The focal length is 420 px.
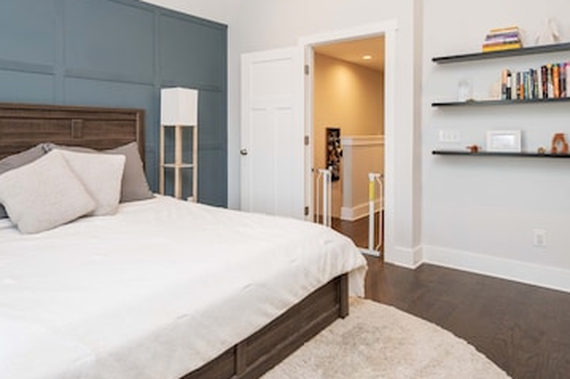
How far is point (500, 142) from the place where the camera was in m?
3.54

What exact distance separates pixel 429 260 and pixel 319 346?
1965 mm

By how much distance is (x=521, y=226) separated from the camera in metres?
3.61

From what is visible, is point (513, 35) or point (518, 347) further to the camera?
point (513, 35)

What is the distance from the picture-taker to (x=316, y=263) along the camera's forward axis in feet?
7.76

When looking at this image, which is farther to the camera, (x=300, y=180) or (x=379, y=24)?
(x=300, y=180)

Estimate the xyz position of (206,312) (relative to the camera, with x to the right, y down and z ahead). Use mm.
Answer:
(-326, 481, 1706)

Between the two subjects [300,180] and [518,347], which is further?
[300,180]

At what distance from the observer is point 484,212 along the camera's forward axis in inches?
148

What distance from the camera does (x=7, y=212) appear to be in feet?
7.85

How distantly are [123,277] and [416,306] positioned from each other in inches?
83.4

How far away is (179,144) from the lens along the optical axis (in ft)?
13.2

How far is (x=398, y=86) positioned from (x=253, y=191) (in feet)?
6.53

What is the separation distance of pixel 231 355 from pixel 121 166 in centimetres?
167

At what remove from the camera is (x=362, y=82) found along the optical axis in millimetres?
7101

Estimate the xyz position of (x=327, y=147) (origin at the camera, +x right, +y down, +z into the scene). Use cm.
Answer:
(59, -66, 624)

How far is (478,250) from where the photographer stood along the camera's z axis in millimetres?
3819

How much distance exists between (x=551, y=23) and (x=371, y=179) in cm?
189

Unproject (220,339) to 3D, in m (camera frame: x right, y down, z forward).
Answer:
(-0.28, 0.61, 1.78)

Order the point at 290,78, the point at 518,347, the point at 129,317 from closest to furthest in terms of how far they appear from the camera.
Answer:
the point at 129,317
the point at 518,347
the point at 290,78

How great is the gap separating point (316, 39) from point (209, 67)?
1.32 meters

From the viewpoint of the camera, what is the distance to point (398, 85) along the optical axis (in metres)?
3.74

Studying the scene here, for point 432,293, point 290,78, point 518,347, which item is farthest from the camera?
point 290,78
